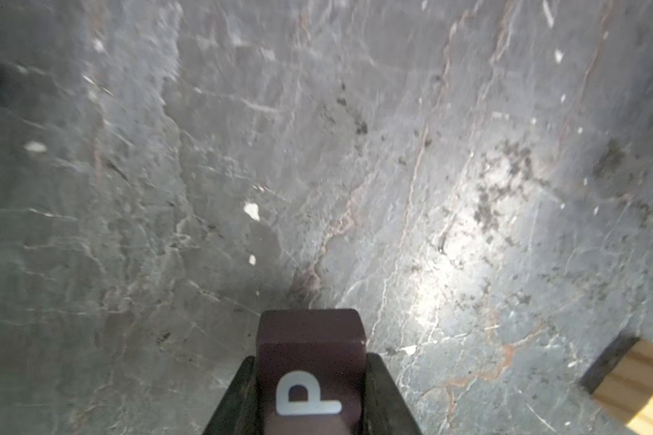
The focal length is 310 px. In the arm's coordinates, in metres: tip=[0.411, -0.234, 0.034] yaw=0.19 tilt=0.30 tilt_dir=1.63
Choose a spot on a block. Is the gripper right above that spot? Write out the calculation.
Block: at (309, 344)
Spot straight below the gripper: (313, 376)
Gap right in the picture: about -0.001 m
Gap up in the picture: about 0.018 m
Picture right, in the arm's axes = (cos(yaw), sin(yaw)) = (cos(0.19), sin(0.19)) = (0.982, 0.189)
Picture up, in the arm's axes = (-sin(yaw), cos(yaw)) = (-0.189, 0.982)
Move = gap right * picture right + gap up * picture up = -0.001 * (0.982, 0.189) + 0.018 * (-0.189, 0.982) = (-0.004, 0.017) m
Goal = tip + move = (0.411, -0.234) + (-0.004, 0.017) = (0.407, -0.217) m
Length of the move = sqrt((-0.004)^2 + 0.017^2) = 0.017 m
Lined up (within 0.02 m)? 0.017 < 0.02, so yes
